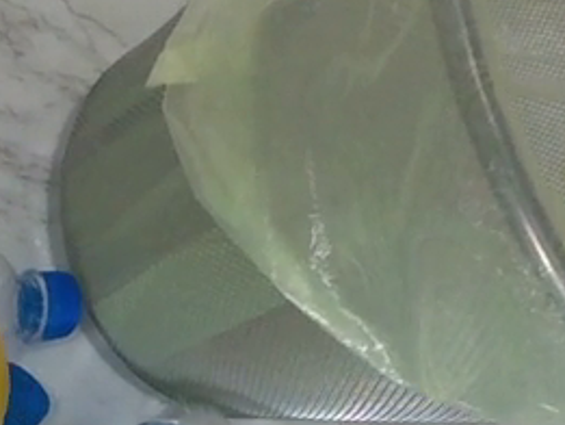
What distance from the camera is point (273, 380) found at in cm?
35.5

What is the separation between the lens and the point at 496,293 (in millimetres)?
213

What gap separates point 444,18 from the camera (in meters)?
0.201

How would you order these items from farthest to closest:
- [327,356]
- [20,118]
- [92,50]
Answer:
[92,50] > [20,118] > [327,356]

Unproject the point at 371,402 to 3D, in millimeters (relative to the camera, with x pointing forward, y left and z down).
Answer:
(335, -34, 71)

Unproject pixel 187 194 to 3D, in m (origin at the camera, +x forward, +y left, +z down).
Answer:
(0.327, 0.036, -0.008)

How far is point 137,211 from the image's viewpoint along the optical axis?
14.08 inches

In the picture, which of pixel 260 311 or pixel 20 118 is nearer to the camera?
pixel 260 311

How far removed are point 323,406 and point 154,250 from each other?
95 millimetres

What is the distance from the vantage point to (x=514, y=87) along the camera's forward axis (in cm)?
45.6

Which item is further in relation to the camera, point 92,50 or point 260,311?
point 92,50

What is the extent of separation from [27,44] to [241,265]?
0.204m

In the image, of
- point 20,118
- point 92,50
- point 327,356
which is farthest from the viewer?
point 92,50

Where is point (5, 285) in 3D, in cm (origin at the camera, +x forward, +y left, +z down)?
(37.2, 11.5, 2.9)

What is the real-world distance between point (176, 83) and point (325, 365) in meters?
0.116

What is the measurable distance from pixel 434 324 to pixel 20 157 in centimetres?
26.2

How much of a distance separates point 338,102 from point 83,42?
0.271 m

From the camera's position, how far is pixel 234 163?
0.273 metres

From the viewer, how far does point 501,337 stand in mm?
222

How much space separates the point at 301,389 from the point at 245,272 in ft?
0.222

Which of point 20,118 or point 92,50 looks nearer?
point 20,118

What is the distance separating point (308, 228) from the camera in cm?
25.3

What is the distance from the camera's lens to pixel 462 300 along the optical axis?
0.223 m
